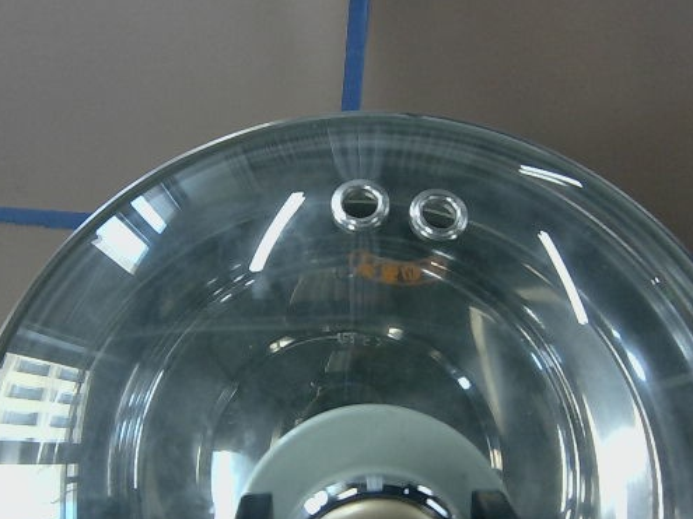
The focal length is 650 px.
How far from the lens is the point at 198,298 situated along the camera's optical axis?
21.8 cm

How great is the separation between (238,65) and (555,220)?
0.214 m

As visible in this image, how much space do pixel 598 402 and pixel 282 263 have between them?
0.114 metres

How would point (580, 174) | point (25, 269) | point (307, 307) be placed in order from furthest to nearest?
point (25, 269) > point (307, 307) > point (580, 174)

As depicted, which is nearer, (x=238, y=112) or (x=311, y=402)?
(x=311, y=402)

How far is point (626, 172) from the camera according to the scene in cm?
34.5

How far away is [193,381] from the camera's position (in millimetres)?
220

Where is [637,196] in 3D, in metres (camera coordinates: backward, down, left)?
(-0.343, -0.033, -0.152)

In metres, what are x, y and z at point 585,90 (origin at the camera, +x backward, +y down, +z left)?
(-0.350, -0.090, -0.127)

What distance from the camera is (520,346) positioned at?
221 mm

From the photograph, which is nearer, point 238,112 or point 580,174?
point 580,174

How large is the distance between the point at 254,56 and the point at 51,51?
112mm

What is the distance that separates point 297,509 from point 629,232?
0.128 meters

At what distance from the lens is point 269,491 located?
154 millimetres

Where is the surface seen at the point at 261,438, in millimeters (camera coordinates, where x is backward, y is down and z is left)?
(-222, 62, 30)

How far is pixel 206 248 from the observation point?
0.699 ft

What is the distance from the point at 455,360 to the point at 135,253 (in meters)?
0.114

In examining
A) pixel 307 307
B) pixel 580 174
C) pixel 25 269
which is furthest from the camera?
pixel 25 269

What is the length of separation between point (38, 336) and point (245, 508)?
94 mm

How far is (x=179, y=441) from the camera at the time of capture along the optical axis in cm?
21.8

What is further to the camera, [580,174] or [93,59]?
[93,59]

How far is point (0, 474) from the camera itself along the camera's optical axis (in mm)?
188

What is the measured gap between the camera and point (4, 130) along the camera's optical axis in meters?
0.348
